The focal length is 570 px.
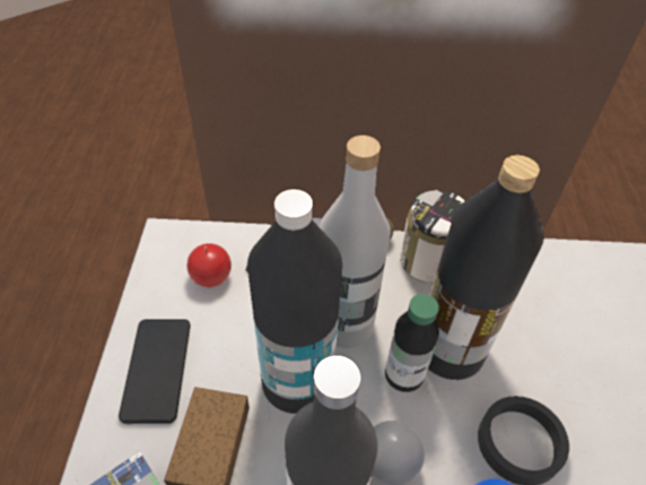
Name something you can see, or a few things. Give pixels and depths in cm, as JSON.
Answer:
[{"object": "phone", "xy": [155, 372], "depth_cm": 69.4}, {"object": "box", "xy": [208, 444], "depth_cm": 61.1}, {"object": "jar", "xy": [427, 233], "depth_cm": 73.0}, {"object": "ball", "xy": [398, 453], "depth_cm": 58.2}]

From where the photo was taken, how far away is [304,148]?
1.186m

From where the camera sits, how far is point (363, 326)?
70.1cm

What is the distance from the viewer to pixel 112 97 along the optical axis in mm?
2584

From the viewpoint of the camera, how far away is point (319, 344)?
564mm

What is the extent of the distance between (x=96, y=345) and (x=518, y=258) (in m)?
1.550

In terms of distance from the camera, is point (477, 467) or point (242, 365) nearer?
point (477, 467)

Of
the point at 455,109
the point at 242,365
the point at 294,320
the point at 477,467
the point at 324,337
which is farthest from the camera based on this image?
the point at 455,109

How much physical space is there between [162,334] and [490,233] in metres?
0.432

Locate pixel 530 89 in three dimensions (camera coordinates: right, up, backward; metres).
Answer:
(0.378, 0.278, -1.056)

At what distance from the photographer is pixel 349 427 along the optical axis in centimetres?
41.4

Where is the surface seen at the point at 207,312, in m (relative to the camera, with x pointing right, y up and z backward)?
(-0.155, -0.094, -0.761)

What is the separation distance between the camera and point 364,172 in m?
0.533

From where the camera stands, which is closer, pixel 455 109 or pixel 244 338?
pixel 244 338

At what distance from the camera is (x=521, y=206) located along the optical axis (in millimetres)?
510

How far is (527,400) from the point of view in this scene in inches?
26.26

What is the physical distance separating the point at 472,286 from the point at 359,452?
0.213m

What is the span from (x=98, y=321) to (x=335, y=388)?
5.346 ft
